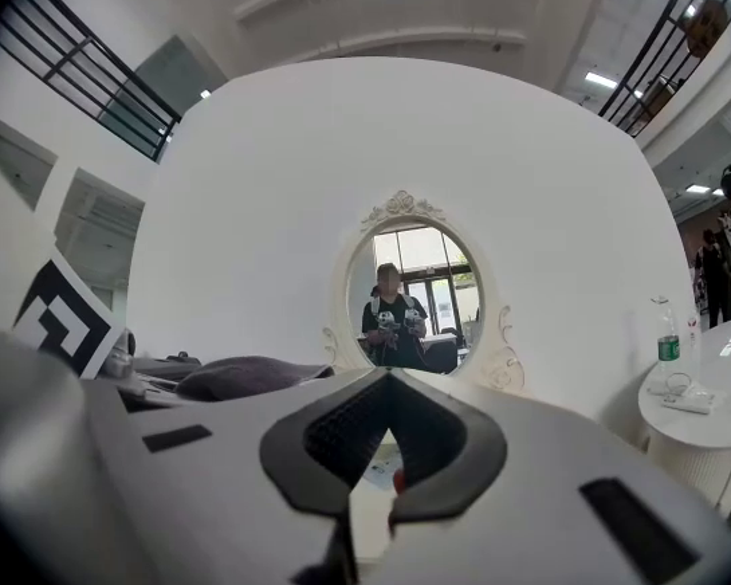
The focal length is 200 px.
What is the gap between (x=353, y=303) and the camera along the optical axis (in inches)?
27.51

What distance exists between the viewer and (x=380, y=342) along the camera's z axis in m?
0.67

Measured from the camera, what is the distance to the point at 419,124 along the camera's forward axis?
2.147 ft

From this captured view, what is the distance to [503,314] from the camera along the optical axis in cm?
54.6

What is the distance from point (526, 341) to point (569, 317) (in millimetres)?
189

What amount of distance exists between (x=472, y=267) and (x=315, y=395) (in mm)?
653

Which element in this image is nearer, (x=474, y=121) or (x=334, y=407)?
(x=334, y=407)

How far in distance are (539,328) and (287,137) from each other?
1.25 m

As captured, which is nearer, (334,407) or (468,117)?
(334,407)

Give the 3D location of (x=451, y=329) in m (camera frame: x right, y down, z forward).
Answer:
(0.276, 0.124, 0.621)

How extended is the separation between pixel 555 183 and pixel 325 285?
97.9cm

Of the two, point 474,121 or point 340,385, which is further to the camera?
point 474,121

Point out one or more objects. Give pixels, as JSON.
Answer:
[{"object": "mirror", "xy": [419, 295]}]

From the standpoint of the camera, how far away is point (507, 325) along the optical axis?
1.781ft

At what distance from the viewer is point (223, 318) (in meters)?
0.77

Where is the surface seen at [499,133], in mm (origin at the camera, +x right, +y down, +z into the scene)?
(551, -658, 586)

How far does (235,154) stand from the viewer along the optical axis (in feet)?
2.62

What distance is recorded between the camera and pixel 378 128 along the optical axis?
0.68 m
